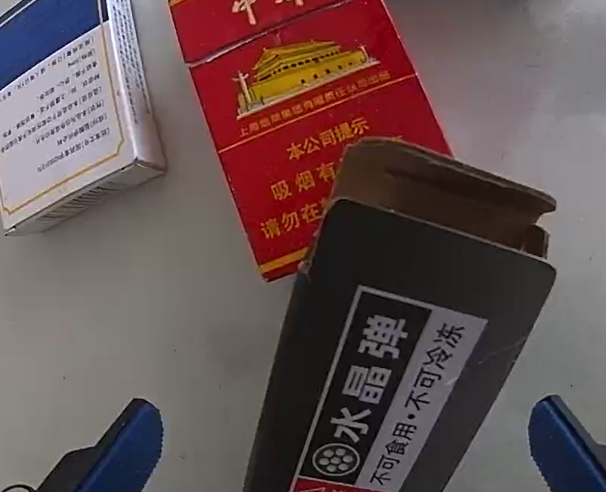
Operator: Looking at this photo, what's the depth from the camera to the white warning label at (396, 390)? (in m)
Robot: 0.093 m
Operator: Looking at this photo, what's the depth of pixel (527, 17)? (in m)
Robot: 0.123 m
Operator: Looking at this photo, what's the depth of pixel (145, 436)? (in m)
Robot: 0.099 m
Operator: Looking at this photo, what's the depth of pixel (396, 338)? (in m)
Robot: 0.089 m
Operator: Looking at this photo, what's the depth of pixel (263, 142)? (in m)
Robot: 0.114 m
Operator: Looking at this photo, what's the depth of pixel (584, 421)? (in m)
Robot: 0.125 m
